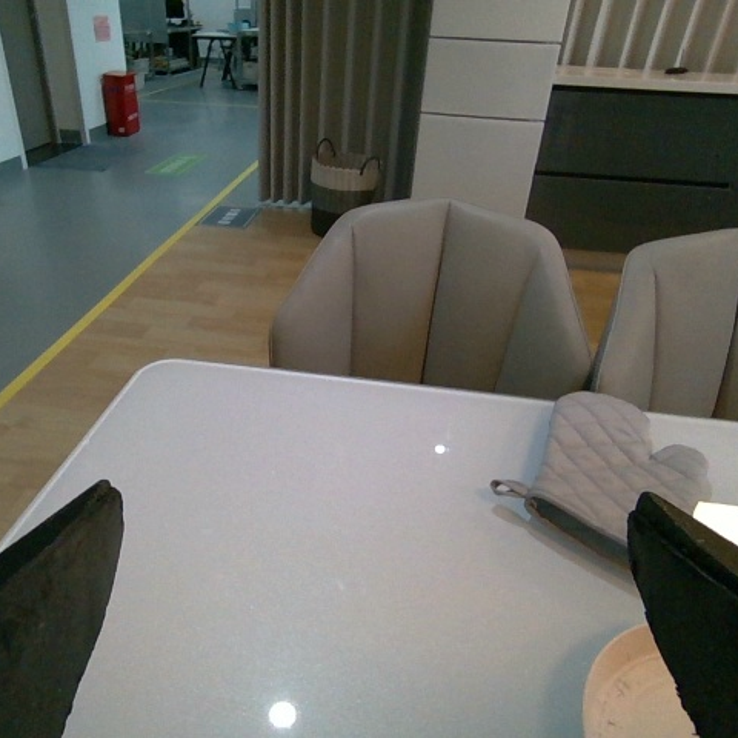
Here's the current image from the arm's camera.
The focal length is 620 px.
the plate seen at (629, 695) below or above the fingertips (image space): Below.
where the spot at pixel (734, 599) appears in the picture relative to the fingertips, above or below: Below.
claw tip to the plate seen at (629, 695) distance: 43.4 cm.
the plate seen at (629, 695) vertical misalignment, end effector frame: Down by 33.5 cm.
